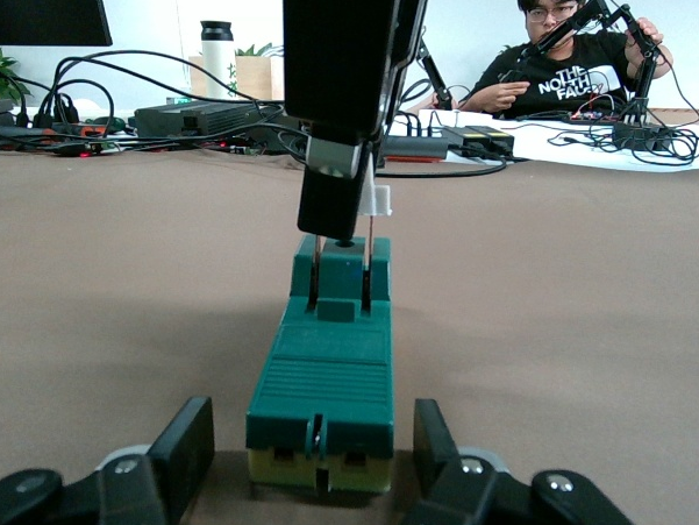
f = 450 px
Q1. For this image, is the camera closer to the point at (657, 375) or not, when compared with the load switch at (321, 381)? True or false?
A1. false

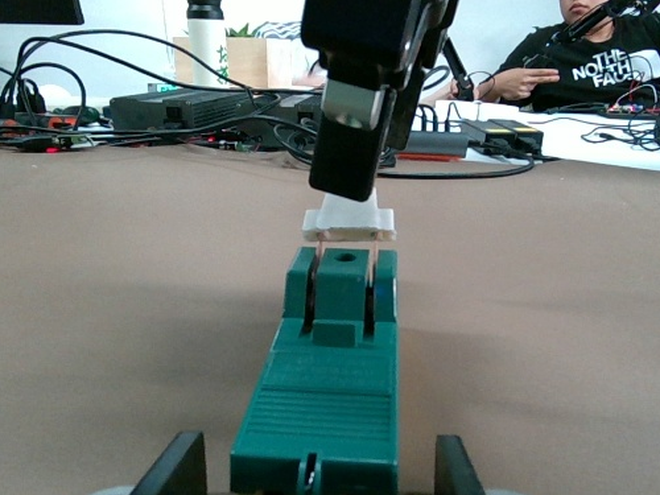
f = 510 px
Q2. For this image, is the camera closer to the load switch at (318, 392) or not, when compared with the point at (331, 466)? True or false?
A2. false

